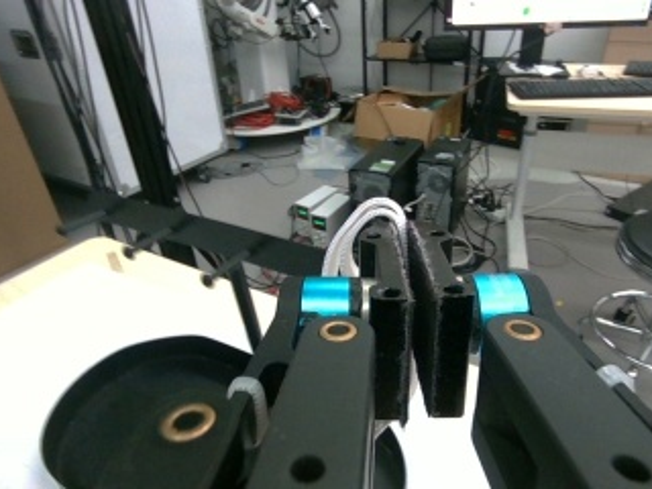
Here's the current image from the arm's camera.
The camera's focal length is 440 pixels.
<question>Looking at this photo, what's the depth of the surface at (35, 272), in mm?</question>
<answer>The camera is 641 millimetres from the surface at (35, 272).</answer>
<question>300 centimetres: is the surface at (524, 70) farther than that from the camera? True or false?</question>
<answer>False</answer>
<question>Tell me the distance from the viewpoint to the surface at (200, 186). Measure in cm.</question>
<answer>The depth is 247.7 centimetres.</answer>
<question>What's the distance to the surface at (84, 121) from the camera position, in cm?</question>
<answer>Roughly 115.5 centimetres.</answer>
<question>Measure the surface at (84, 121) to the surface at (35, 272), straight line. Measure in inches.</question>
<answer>The distance is about 25.8 inches.</answer>
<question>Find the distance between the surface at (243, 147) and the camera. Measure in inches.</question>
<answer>Close to 116.4 inches.</answer>
